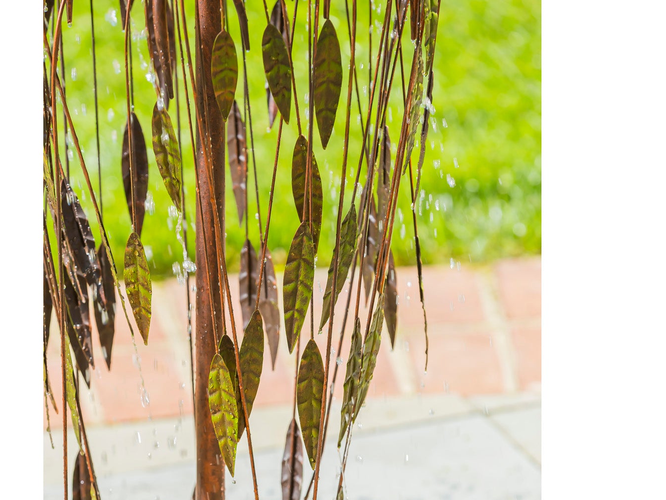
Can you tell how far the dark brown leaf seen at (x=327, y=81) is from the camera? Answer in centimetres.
91

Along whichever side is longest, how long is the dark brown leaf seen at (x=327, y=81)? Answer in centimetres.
9

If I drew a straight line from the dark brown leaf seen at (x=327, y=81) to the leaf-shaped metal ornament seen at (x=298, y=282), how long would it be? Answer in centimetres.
14

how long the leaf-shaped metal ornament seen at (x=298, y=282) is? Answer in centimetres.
9

